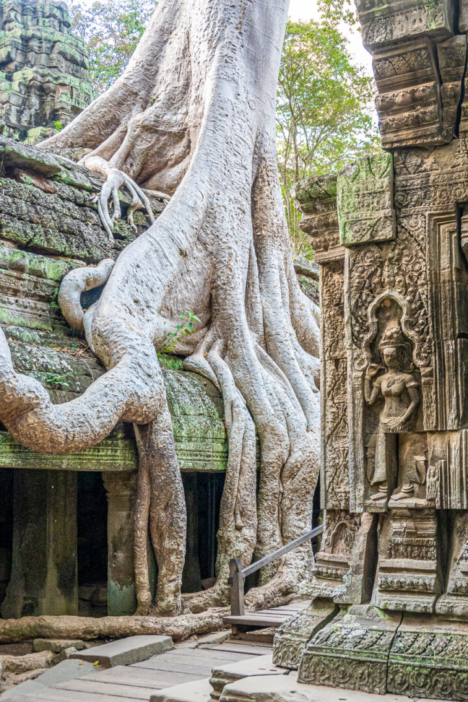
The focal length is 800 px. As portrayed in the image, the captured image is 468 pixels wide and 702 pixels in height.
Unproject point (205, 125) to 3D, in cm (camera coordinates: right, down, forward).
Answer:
(-30, -239, 852)

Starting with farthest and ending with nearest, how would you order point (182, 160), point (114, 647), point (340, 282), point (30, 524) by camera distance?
1. point (182, 160)
2. point (30, 524)
3. point (114, 647)
4. point (340, 282)

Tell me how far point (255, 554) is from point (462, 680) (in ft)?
14.4

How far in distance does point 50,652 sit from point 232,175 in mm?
5024

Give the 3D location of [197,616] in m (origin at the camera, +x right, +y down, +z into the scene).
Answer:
(-0.29, 2.17, 6.56)

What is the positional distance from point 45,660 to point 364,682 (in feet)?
10.5

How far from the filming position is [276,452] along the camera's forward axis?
7496 millimetres

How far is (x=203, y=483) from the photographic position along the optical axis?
8.80m

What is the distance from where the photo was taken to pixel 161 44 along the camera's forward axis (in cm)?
1024

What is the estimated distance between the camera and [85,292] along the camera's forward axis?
7.41 meters

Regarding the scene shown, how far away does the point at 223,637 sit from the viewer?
20.5 feet

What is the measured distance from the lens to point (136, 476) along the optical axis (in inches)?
253

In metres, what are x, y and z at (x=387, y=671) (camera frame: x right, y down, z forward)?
(0.61, 1.28, 3.20)

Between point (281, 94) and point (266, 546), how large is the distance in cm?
1074

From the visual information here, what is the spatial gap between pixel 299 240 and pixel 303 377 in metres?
9.46

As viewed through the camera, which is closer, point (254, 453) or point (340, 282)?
point (340, 282)

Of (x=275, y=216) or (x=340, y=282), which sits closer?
(x=340, y=282)

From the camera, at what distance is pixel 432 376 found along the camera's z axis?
361cm

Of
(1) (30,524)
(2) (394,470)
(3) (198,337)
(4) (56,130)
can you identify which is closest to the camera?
(2) (394,470)

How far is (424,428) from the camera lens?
359cm

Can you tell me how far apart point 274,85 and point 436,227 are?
252 inches

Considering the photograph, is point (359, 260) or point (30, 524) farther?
point (30, 524)

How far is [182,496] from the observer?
6.54 meters
